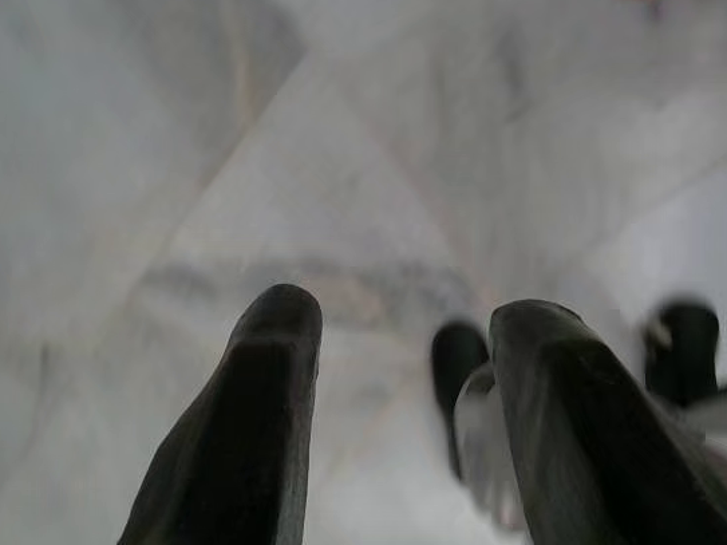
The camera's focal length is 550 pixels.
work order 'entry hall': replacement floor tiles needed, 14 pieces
How far away from the viewer does the spot at (549,192) sit in mm?
=> I'd say 629 millimeters.
the depth at the spot at (526,101) in mm?
=> It's roughly 626 millimeters from the lens.
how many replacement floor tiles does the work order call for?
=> 14 pieces
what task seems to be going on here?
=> no clear task is visible, the open gripper is just pointing down with nothing held between its fingers.
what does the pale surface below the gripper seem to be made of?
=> marble or similar stone tiles
Compute the depth of the spot at (443,35) in camera coordinates. (in mm)
=> It's 625 millimeters away.
Looking at this photo, what's the depth of the pale marble floor at (137,169) in mm?
=> Looks like 640 millimeters.
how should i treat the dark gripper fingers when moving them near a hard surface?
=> move them slowly and avoid knocking or scraping the tips.
